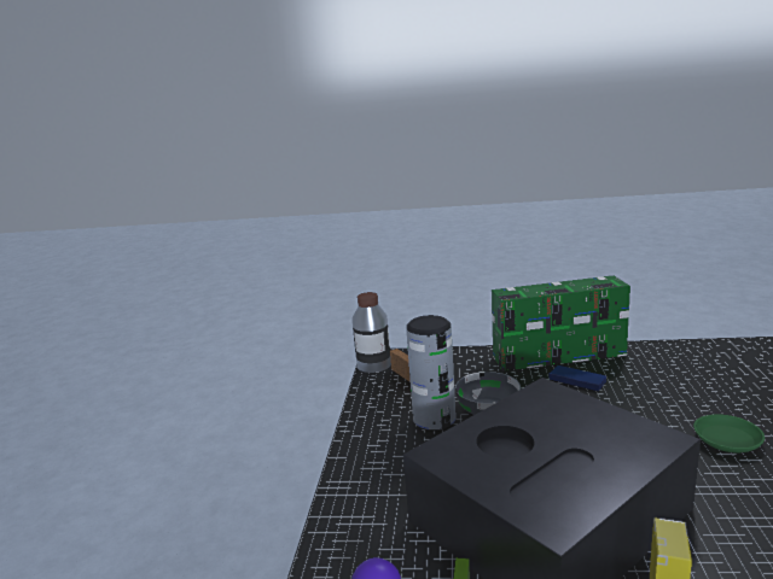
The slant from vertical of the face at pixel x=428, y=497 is 0 deg.
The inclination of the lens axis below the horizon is 19 deg.
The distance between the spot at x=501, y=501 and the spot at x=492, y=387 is 0.312 m.
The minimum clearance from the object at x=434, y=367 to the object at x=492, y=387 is 0.006 m.
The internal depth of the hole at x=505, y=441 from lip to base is 0.010 m.
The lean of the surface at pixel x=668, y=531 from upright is 90 deg.
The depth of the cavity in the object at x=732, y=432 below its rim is 0.009 m.
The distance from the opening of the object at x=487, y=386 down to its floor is 0.029 m.
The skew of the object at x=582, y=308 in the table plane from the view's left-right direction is 7 deg.
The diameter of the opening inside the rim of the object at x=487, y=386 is 0.078 m.
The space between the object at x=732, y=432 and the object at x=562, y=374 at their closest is 0.126 m.
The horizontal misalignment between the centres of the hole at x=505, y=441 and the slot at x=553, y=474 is 0.062 m.
